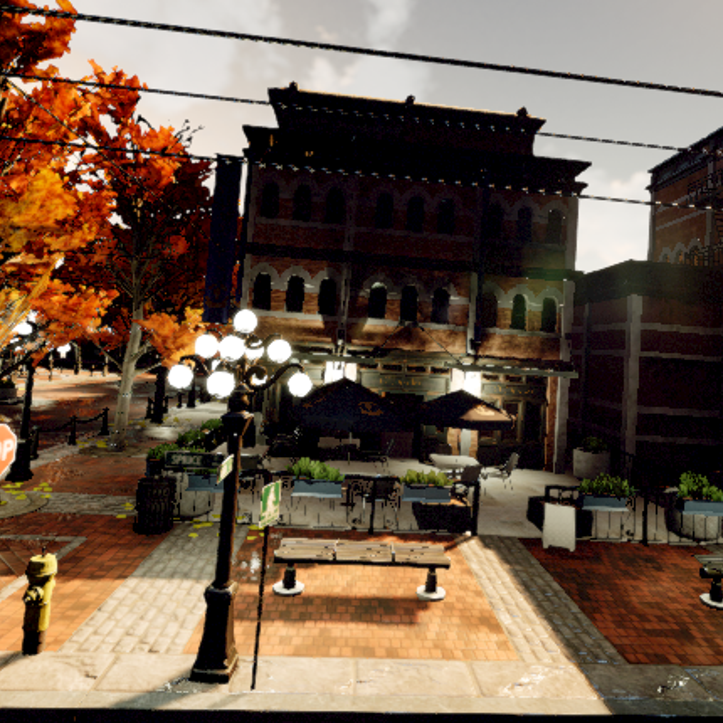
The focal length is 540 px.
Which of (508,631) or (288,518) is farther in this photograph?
(288,518)

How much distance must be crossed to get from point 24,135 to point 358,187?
8869mm

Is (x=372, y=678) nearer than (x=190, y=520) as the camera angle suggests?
Yes

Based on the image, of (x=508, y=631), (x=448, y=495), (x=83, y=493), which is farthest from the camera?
(x=83, y=493)

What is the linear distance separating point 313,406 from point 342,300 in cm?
566

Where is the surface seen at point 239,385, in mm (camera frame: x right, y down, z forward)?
(-1233, 225, 5674)

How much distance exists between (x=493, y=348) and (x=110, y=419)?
619 inches

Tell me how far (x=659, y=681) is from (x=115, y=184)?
18431 millimetres

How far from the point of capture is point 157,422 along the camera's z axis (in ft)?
69.9

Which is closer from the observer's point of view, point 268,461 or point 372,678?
point 372,678

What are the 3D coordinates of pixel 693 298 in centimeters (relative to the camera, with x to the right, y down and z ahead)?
(1011, -195, 1555)

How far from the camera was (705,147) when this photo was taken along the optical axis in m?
19.7

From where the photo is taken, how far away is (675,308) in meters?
15.6

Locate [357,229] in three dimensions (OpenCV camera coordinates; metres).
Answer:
(-0.09, -4.10, 16.28)

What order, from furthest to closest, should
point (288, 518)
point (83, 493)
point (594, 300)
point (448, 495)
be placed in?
point (594, 300) > point (83, 493) > point (288, 518) > point (448, 495)

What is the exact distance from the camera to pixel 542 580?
8.47m

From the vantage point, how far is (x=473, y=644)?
21.7 feet

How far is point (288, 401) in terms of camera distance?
67.0ft

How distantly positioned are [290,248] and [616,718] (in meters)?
13.6

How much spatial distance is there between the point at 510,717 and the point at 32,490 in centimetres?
1062

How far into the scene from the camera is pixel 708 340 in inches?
616

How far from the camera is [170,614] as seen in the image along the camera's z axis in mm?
7005

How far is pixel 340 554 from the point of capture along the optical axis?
7.74 meters
